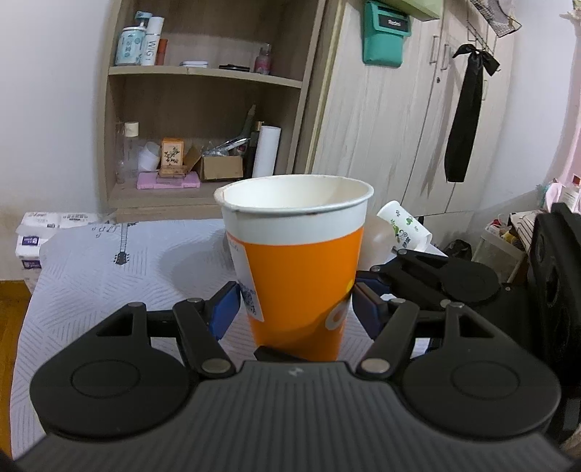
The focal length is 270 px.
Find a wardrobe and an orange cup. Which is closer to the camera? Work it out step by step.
Wardrobe: pixel (386, 123), depth ≈ 71.0 cm
Orange cup: pixel (295, 230), depth ≈ 10.1 cm
Depths: 10.1 < 71.0
Closer: orange cup
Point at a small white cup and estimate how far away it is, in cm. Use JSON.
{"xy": [150, 154], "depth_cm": 70.8}
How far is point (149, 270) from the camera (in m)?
0.261
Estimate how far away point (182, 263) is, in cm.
28.6
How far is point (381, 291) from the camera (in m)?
0.185
